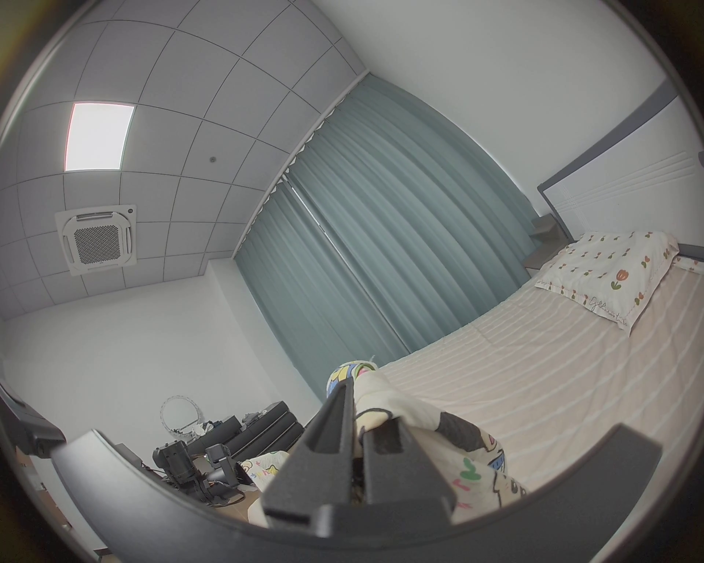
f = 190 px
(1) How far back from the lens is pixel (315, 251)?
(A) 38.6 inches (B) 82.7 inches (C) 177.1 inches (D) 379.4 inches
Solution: (B) 82.7 inches
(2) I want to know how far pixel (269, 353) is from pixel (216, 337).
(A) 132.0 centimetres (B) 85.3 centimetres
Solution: (B) 85.3 centimetres
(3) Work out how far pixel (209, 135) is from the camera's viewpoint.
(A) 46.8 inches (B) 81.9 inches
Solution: (A) 46.8 inches
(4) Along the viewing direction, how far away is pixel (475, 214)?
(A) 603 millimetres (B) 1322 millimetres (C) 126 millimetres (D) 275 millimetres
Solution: (B) 1322 millimetres
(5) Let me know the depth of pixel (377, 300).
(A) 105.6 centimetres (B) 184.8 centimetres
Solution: (B) 184.8 centimetres
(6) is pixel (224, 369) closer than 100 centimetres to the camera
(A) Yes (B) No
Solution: (B) No
